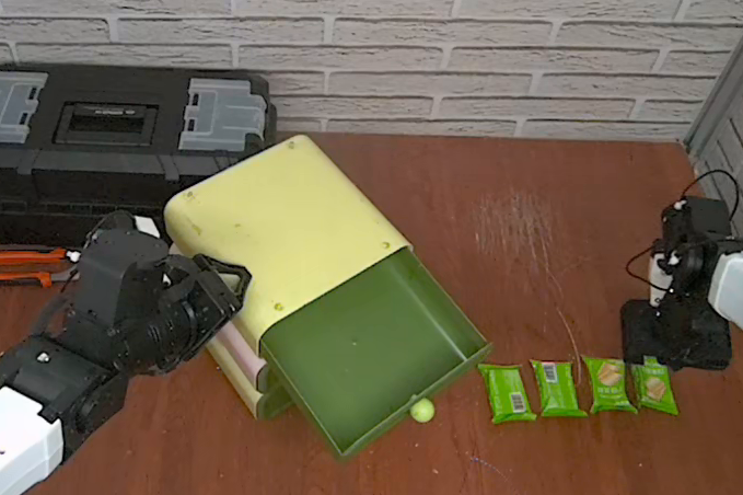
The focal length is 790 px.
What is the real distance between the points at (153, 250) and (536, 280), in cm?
63.9
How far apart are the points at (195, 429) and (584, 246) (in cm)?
59.4
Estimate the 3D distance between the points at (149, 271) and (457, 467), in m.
0.496
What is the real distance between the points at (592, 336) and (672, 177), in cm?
33.7
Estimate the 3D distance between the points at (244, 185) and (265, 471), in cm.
32.7
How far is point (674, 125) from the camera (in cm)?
123.9
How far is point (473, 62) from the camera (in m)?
1.164
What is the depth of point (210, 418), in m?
0.945
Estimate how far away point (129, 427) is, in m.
0.939
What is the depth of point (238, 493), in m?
0.892
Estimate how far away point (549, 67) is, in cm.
116.4
